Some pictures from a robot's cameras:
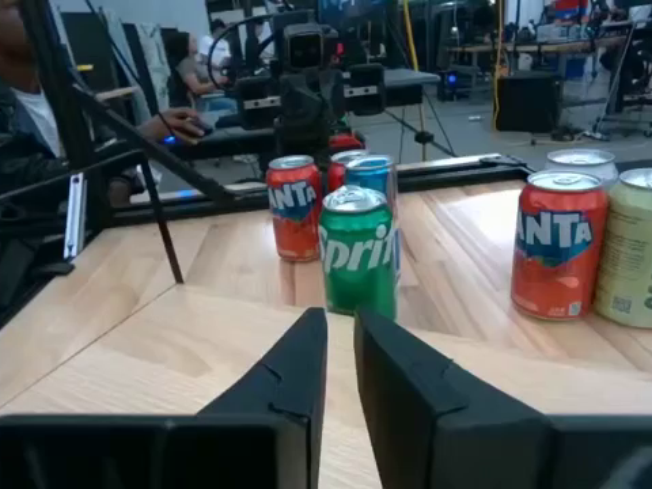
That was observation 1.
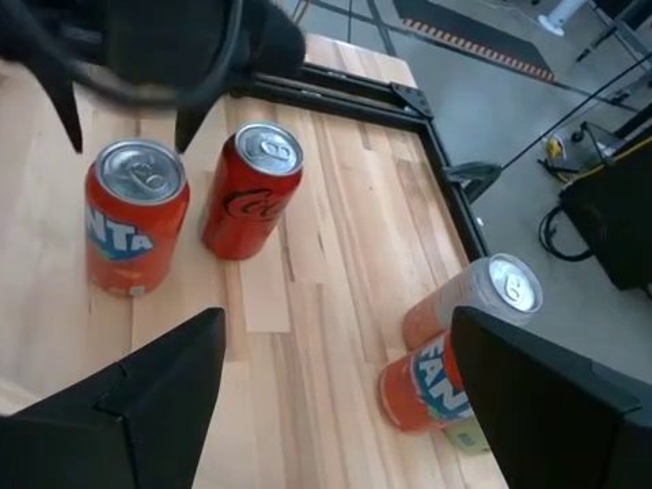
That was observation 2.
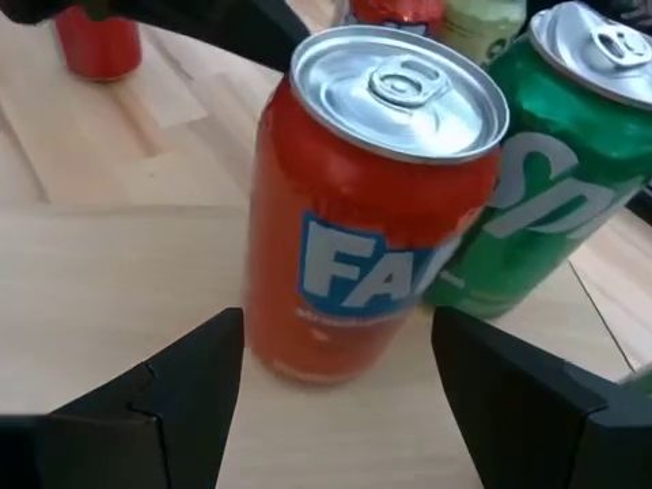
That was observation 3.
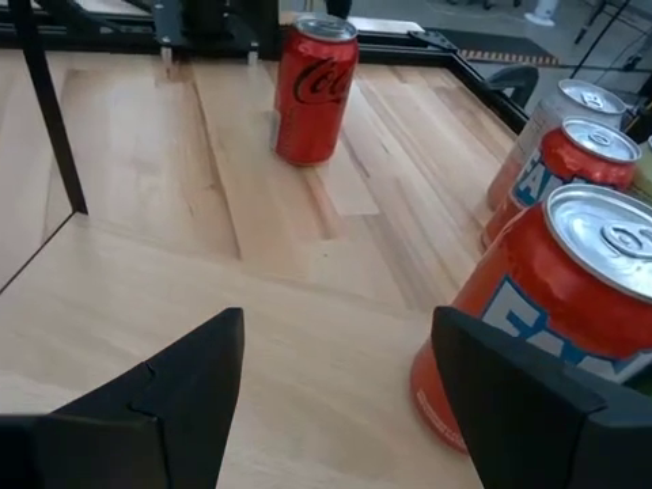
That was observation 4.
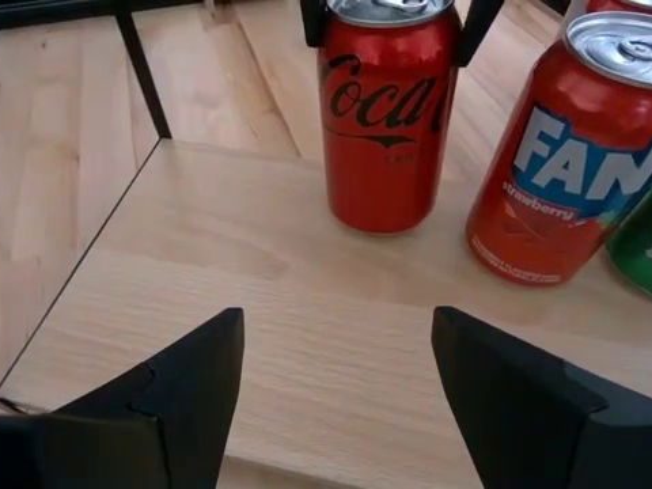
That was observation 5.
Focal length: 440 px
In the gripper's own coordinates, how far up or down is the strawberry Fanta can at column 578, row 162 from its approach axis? 0.03 meters up
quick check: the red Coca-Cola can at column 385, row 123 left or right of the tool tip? Right
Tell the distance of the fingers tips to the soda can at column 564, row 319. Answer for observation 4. Approximately 0.08 meters
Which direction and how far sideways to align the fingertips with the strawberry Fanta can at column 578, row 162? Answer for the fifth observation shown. 0.10 meters to the right
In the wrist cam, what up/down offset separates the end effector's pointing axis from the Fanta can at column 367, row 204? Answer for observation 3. 0.03 meters up
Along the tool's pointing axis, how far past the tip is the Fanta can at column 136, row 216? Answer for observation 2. Approximately 0.17 meters
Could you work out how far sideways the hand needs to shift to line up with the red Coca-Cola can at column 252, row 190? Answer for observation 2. 0.05 meters to the left
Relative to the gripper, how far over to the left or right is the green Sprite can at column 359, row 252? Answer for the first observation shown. 0.03 meters to the right
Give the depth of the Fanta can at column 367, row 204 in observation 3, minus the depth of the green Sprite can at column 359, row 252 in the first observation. -0.24 meters
